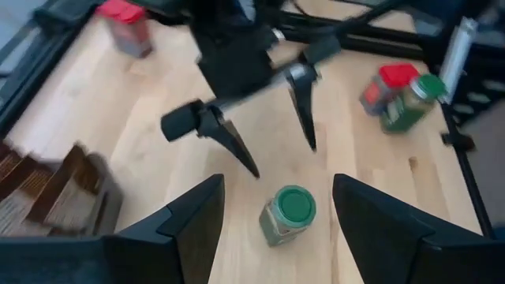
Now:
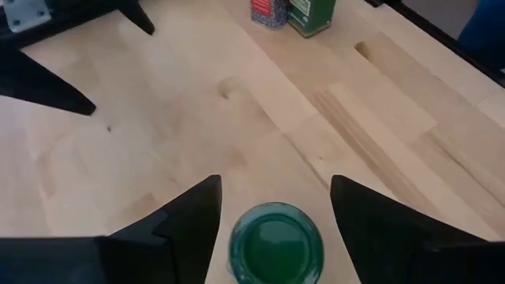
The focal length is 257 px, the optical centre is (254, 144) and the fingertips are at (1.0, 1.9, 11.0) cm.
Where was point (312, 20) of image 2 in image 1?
[393, 125]
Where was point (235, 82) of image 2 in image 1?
[322, 127]
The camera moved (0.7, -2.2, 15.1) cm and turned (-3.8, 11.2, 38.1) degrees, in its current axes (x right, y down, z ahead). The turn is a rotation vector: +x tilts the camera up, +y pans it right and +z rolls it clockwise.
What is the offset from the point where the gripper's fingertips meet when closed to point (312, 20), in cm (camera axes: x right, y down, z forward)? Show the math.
Same point in image 1: (393, 125)
Lens distortion: small
Without the rotation = (393, 125) rotated by (3.8, -11.2, -38.1) degrees = (295, 49)
Parallax in y = 49 - 20 = 29 px
Pixels from centre = 49 - 144 = -95 px
Depth = (focal length * move down - pixels from centre * move ahead) / parallax = (257 * (-2.2) - (-95) * 15.1) / 29 = (-565.4 - (-1434.5)) / 29 = 869.1 / 29 = 30.0 cm
Right of the camera = (x - centre x) * depth / focal length = (312 - 254) * 30.0 / 257 = 6.8 cm
Down from the camera = (y - centre y) * depth / focal length = (20 - 144) * 30.0 / 257 = -14.5 cm
Offset = (right, down, depth) - fingertips = (6.8, -14.5, 30.0) - (1.0, 1.9, 11.0) = (5.8, -16.4, 19.0) cm
Between the fingers? no
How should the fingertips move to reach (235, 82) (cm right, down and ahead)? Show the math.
Same point in image 1: (322, 127)
Lens distortion: small
Without the rotation = (322, 127) rotated by (3.8, -11.2, -38.1) degrees = (244, 90)
Parallax in x = 244 - 235 = 9 px, too small to triangulate
Depth: about 29.6 cm
Right of the camera = (x - centre x) * depth / focal length = (235 - 254) * 29.6 / 257 = -2.2 cm
Down from the camera = (y - centre y) * depth / focal length = (82 - 144) * 29.6 / 257 = -7.1 cm
Offset = (right, down, depth) - fingertips = (-2.2, -7.1, 29.6) - (1.0, 1.9, 11.0) = (-3.2, -9.0, 18.6) cm
Between the fingers? no
